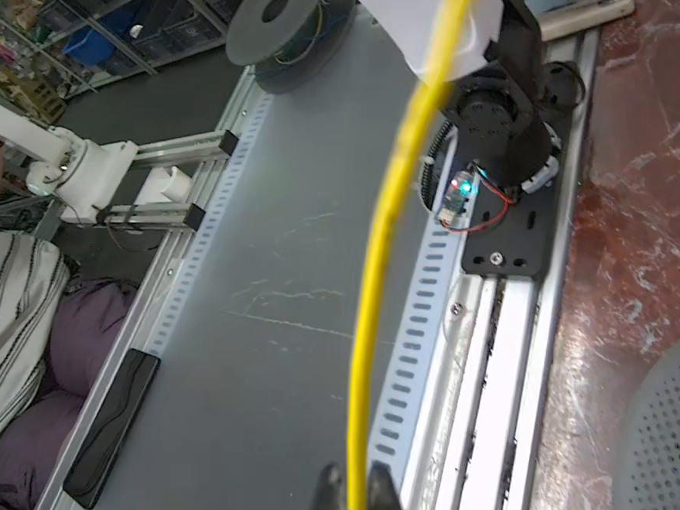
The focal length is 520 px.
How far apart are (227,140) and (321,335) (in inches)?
15.02

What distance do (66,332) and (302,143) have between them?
1.609 ft

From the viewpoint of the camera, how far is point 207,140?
0.801m

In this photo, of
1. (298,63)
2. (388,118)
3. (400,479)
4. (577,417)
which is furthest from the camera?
(298,63)

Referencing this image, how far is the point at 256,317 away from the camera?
1.926 feet

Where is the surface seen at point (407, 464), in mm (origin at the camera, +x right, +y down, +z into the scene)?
(51, 144, 410)

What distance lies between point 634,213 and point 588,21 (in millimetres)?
191

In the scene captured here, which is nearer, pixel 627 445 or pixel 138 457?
pixel 627 445

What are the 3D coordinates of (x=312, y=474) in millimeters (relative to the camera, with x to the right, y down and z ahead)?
(-22, 167, 460)

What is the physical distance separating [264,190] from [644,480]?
0.518 meters

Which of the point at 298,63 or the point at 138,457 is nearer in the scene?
the point at 138,457

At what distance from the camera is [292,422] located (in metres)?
0.494

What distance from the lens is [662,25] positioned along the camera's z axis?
42.4 cm

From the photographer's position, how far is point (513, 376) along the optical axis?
0.390 meters

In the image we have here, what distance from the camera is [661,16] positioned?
1.400ft

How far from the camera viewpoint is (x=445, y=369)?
42.1 cm

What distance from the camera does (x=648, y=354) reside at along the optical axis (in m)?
0.340
